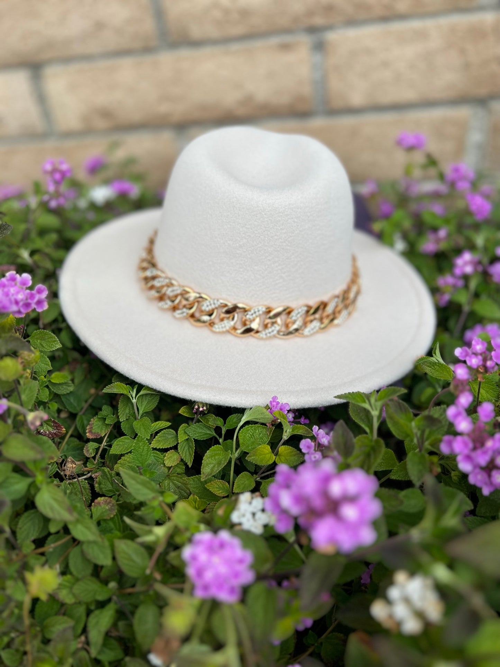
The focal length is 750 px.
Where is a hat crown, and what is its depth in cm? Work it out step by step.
Pixel: (257, 219)
Endpoints: (164, 204), (352, 233)
Apparent span = √((352 - 164)² + (233 - 204)²) = 190 px
Actual span ≈ 17.6 cm
Depth = focal length · actual span / apparent span = 750 · 17.6 / 190 = 69.5 cm
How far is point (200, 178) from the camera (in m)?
0.68
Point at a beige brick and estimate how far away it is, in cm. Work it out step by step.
Pixel: (182, 87)
Endpoints: (48, 97), (309, 75)
Apparent span = √((309 - 48)² + (97 - 75)²) = 262 px
Actual span ≈ 35.4 cm
Depth = focal length · actual span / apparent span = 750 · 35.4 / 262 = 101.3 cm
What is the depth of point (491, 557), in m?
0.46
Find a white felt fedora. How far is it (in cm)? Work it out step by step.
Pixel: (248, 260)
Endpoints: (64, 263), (430, 295)
Apparent span = √((430 - 64)² + (295 - 263)²) = 367 px
Actual span ≈ 34.1 cm
Depth = focal length · actual span / apparent span = 750 · 34.1 / 367 = 69.7 cm
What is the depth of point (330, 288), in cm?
72.6
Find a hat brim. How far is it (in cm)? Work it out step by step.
Pixel: (233, 357)
Endpoints: (62, 307), (427, 347)
Apparent span = √((427 - 62)² + (347 - 307)²) = 367 px
Actual span ≈ 34.5 cm
Depth = focal length · actual span / apparent span = 750 · 34.5 / 367 = 70.5 cm
